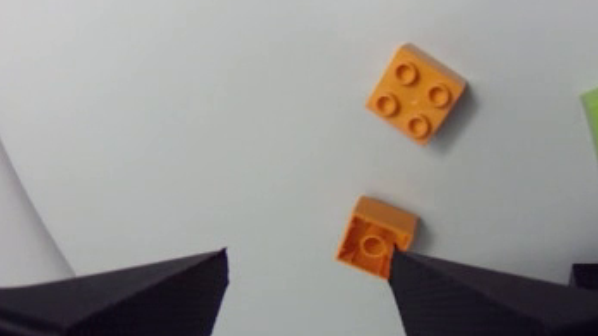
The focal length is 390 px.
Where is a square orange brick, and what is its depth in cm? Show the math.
Location: (417, 92)
Opposite edges: (384, 73), (447, 115)
Apparent size = √((447 − 384)² + (115 − 73)²) = 76 px
Real size ≈ 3.1 cm
Distance from the camera = focal length × real size ÷ apparent size = 390 × 3.1 ÷ 76 = 15.9 cm
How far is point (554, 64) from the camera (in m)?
0.14
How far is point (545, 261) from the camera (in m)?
0.17
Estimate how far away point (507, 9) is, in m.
0.14
